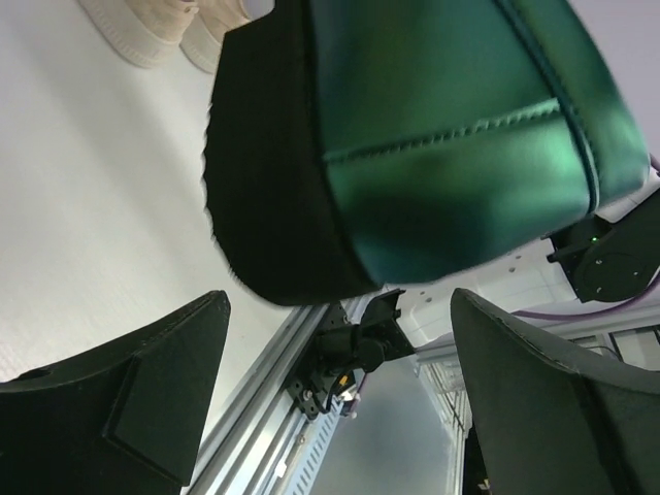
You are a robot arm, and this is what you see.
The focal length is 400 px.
- farthest of the spot at pixel <100, 179> and the spot at pixel <447, 314>: The spot at pixel <447, 314>.
- range to the spot at pixel <466, 74>: 8.3 cm.
- the spot at pixel <140, 102> z-depth: 44.0 cm.
- est. distance the spot at pixel <601, 231> to the spot at pixel <140, 102>: 49.7 cm.
- 3D distance between the spot at pixel <466, 74> and the spot at pixel <126, 69>: 46.5 cm.
